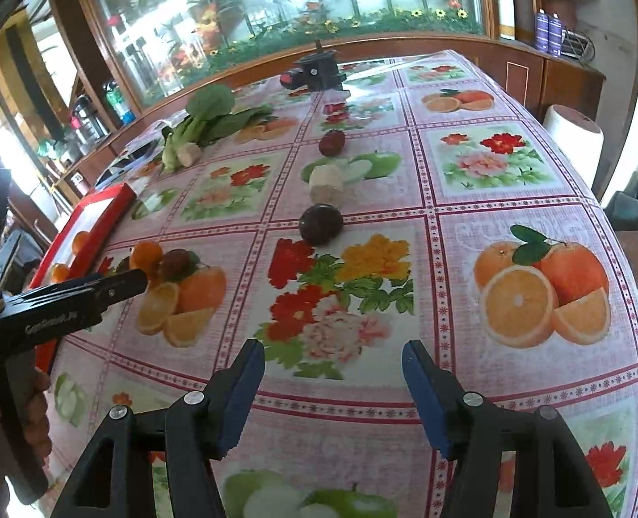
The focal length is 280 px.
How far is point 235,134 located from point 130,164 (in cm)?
27.8

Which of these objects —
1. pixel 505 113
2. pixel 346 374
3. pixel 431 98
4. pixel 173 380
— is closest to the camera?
pixel 346 374

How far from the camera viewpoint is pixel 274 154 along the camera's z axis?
0.900 ft

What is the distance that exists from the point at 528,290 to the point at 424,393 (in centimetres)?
8.6

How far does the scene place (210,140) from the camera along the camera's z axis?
0.354 metres

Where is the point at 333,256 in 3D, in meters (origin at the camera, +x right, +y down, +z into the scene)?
(0.009, -0.002, 0.172)

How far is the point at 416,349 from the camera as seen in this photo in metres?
0.099

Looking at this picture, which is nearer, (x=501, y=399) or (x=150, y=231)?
(x=501, y=399)

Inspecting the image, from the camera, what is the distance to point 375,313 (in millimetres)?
141

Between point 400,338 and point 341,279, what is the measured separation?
0.050 meters

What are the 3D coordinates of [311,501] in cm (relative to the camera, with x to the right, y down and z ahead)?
(-0.5, 11.0, 8.9)

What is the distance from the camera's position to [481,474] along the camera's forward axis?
4.0 cm

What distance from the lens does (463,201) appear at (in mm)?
163

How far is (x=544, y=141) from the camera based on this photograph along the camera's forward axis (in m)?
0.168

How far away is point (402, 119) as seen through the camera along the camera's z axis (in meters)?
0.255

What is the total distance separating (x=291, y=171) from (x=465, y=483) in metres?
0.251

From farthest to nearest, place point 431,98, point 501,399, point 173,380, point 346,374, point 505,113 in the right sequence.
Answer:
1. point 431,98
2. point 505,113
3. point 173,380
4. point 346,374
5. point 501,399

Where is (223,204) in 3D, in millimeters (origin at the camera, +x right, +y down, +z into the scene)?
(-89, -51, 241)

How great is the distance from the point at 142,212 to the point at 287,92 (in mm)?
314

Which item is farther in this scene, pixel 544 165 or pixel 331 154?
pixel 331 154

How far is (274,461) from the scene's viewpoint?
0.106 meters

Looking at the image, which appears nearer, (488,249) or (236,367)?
(236,367)

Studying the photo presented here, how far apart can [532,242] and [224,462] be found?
0.697 ft
